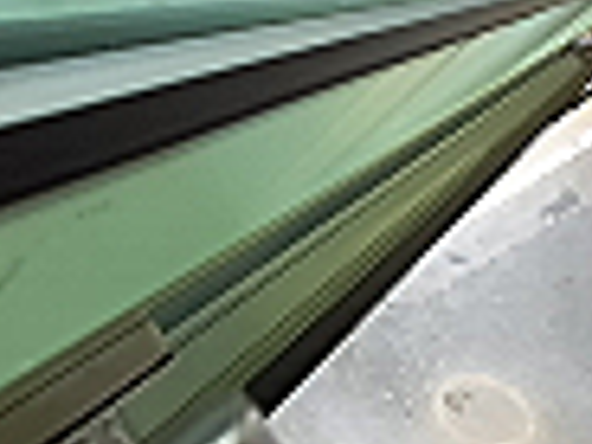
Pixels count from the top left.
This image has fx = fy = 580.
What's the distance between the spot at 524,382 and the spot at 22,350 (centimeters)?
114.2 cm
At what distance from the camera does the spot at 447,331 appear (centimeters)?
118.5 cm
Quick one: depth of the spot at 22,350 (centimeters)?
13.9 cm
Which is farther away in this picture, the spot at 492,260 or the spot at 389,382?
the spot at 389,382
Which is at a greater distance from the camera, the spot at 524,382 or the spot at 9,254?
the spot at 524,382
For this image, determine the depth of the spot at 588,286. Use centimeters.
101.4 cm
